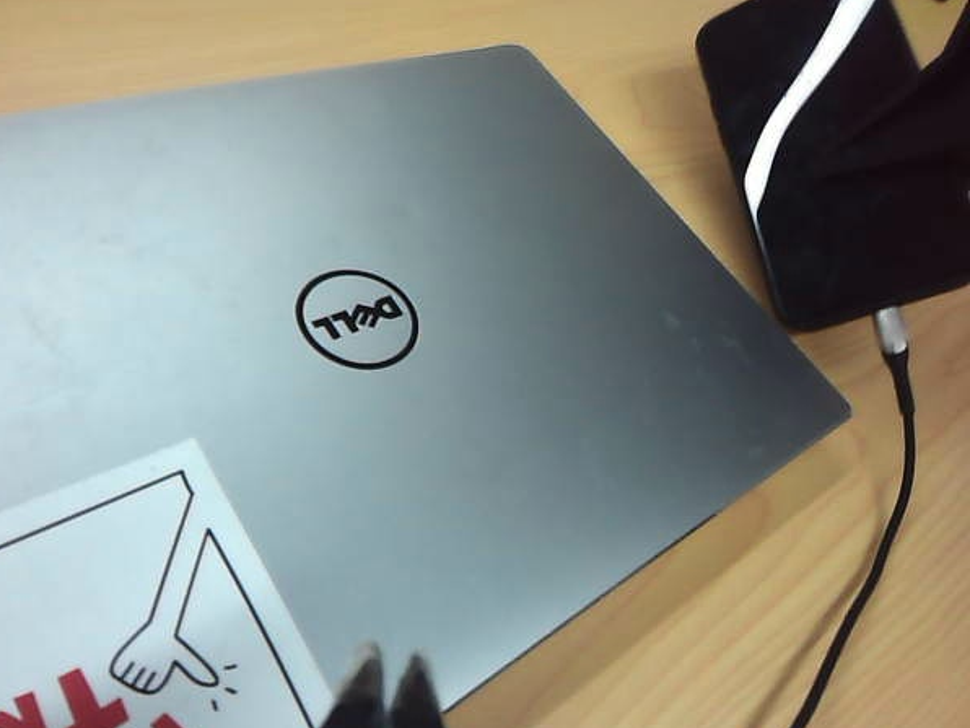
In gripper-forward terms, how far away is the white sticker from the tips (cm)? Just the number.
5.7
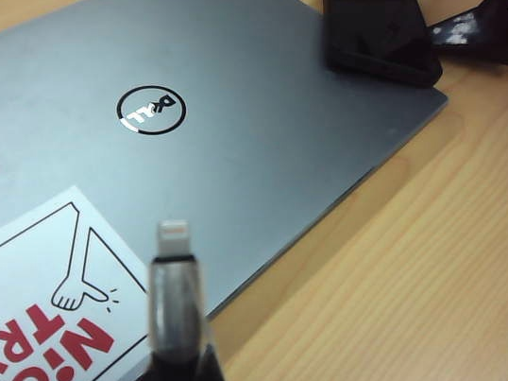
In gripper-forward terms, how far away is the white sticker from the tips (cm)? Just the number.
6.7
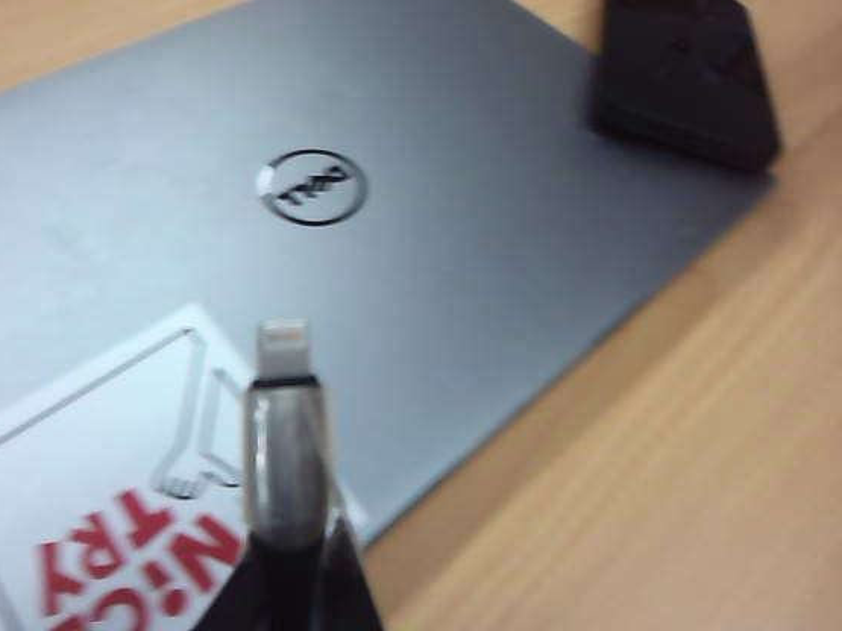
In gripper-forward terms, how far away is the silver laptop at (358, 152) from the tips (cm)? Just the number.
20.1
